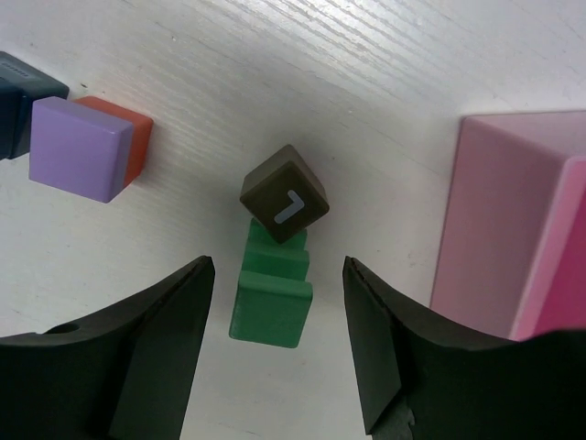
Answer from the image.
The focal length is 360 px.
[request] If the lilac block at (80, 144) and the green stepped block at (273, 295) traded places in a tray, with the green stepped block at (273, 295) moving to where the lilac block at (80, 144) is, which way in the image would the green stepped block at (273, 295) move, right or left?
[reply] Left.
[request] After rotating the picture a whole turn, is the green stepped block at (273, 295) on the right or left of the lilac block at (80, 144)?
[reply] Right.
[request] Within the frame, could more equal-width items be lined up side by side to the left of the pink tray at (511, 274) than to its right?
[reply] Yes.
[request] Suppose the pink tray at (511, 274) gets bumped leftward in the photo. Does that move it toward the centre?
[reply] Yes.
